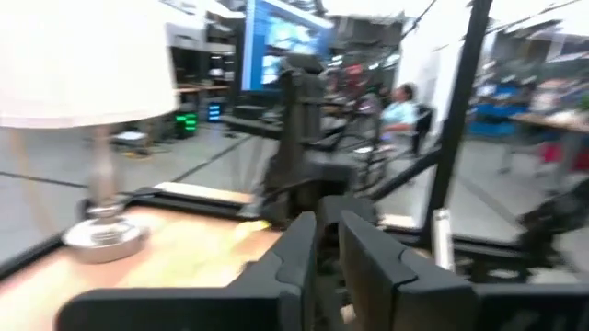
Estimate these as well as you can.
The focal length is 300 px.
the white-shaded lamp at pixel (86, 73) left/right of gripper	left
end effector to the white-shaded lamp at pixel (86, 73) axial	31.7 centimeters
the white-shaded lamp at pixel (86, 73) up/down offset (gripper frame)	up: 4.1 centimeters
